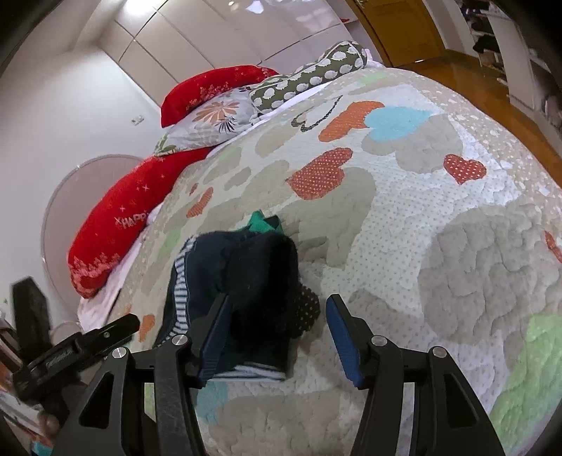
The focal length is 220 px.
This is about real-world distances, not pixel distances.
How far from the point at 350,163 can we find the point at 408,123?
0.098 m

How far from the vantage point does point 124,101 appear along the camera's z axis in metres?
1.509

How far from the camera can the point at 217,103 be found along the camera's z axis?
708 millimetres

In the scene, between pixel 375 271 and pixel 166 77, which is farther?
pixel 166 77

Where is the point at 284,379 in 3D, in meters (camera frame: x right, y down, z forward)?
(0.005, 0.093, 0.124)

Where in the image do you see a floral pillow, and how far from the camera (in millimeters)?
(211,123), 656 millimeters

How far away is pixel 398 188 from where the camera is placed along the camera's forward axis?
164 mm

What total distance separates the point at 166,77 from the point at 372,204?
2.584 m

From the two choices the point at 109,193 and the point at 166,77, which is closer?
the point at 109,193

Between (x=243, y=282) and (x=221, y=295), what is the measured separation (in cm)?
2.9

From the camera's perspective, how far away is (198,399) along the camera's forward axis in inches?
6.12

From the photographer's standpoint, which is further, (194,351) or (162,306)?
(162,306)

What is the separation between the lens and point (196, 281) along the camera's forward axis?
163mm

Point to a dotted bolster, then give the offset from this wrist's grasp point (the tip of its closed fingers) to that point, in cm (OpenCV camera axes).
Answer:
(309, 77), offset (9.6, -52.7, 37.5)

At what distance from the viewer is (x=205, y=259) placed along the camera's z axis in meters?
0.167

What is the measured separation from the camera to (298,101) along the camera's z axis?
533 millimetres

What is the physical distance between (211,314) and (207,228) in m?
0.271

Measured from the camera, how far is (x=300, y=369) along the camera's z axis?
12.3 cm

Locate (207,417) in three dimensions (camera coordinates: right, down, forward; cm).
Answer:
(-6.3, 15.9, 13.8)
